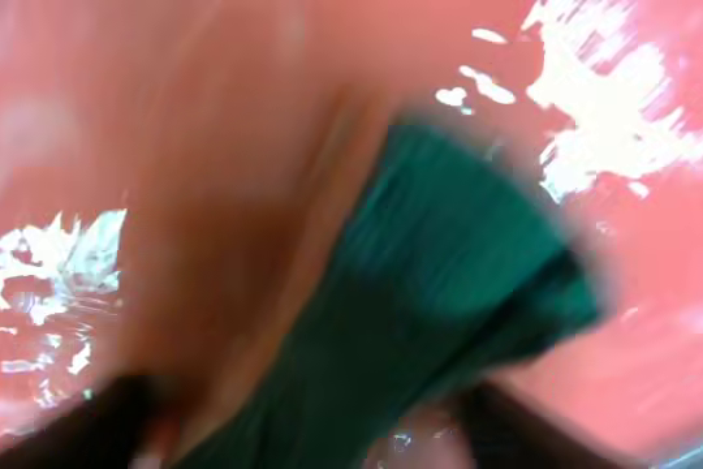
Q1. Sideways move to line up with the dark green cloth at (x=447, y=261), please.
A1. 0.028 m right.

